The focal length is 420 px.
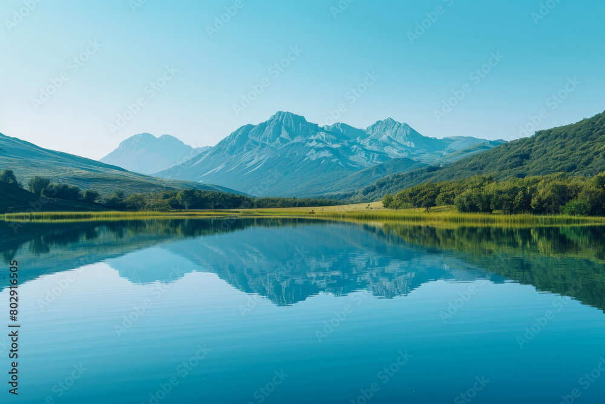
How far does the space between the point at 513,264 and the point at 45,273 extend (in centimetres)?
3918

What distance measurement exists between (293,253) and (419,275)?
18606 mm

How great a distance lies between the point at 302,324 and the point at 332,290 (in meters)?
7.78

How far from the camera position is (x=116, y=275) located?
3372cm

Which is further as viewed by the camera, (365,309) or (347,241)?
(347,241)

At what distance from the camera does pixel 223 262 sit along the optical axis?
41.0 m

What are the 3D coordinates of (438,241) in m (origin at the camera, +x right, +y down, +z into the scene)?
(18.71, 5.48, 58.12)

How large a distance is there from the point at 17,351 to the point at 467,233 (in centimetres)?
6825

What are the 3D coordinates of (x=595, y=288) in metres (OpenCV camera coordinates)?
(17.79, 5.26, 25.78)

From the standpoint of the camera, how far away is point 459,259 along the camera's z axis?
40.2 m

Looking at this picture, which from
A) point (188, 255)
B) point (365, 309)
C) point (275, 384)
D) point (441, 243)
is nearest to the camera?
point (275, 384)

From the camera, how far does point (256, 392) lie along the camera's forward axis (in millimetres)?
12945

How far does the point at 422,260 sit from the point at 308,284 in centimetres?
1564

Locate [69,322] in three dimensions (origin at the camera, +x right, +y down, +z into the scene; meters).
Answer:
(-11.51, 5.94, 20.92)

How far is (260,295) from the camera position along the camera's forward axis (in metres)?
26.6

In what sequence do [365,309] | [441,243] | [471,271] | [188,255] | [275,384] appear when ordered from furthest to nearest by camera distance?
[441,243]
[188,255]
[471,271]
[365,309]
[275,384]

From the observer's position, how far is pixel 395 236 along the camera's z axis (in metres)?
69.9

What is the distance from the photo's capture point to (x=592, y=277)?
96.8 feet

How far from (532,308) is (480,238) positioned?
41.8 m

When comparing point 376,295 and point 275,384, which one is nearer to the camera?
point 275,384

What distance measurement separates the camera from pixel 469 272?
3316 cm

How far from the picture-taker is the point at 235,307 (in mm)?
23453

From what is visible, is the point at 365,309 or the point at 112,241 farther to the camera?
the point at 112,241
